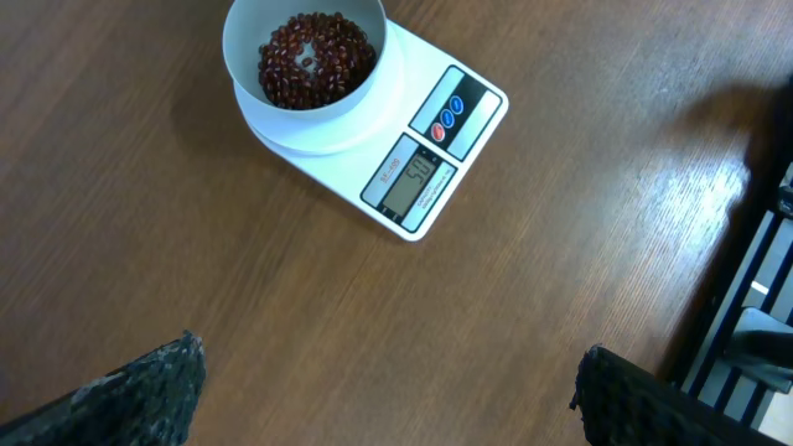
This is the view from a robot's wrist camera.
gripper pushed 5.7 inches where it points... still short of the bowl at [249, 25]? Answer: yes
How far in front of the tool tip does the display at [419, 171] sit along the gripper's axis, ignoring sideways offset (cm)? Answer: 25.2 centimeters
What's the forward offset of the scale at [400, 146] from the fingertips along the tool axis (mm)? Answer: 261 millimeters
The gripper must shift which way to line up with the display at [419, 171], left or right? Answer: right
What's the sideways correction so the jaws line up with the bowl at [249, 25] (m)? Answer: 0.115 meters to the left
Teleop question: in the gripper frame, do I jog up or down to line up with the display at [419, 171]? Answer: down
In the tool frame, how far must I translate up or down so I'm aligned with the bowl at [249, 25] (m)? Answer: 0.074 meters up
